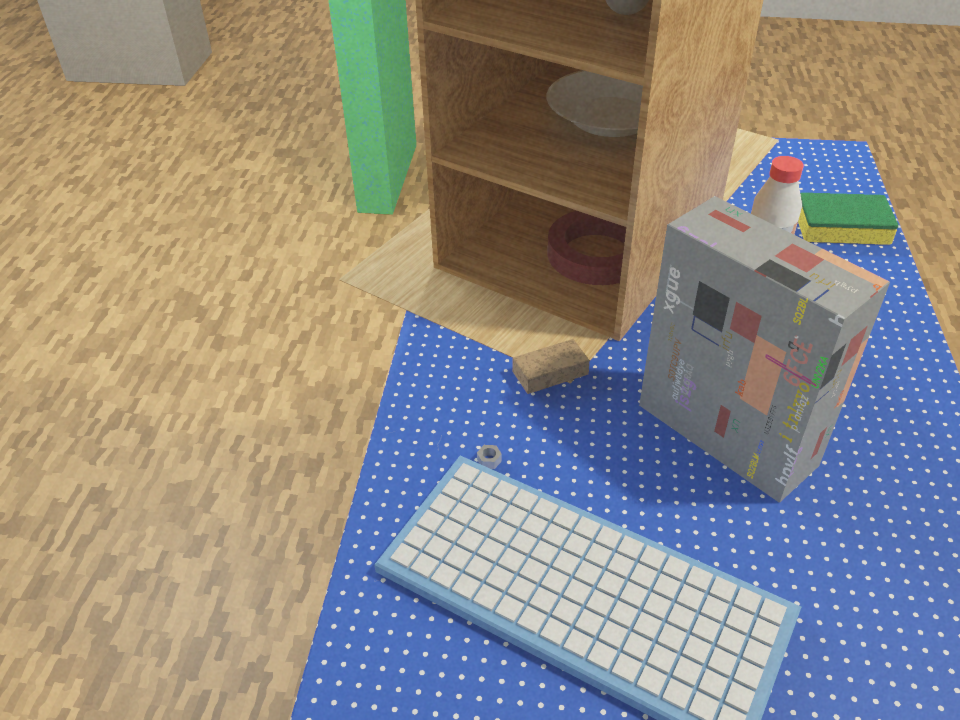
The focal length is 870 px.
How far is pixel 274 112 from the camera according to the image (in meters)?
3.241

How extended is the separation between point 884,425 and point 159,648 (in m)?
1.404

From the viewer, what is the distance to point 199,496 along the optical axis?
193.5 cm

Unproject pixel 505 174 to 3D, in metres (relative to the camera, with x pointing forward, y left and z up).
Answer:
(0.856, -0.025, 0.182)

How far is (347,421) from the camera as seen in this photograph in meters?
2.093

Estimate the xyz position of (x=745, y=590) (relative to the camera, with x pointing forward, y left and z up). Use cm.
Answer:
(66.0, -20.1, -17.5)

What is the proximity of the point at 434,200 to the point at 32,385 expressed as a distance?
1695 millimetres

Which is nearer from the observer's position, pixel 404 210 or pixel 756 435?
pixel 756 435

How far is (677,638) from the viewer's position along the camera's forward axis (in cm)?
63.2

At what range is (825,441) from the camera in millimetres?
737

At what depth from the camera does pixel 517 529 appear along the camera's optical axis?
0.708 meters

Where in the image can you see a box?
(550, 366)

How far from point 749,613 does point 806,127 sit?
281.0 centimetres

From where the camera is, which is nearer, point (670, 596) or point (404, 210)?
point (670, 596)

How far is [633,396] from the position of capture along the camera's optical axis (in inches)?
32.84

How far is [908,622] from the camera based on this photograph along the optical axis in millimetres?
656

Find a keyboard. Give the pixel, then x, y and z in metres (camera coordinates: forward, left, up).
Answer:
[593, 597], at (0.658, -0.086, -0.179)

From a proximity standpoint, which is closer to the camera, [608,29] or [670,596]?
[670,596]

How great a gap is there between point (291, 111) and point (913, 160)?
219.4 centimetres
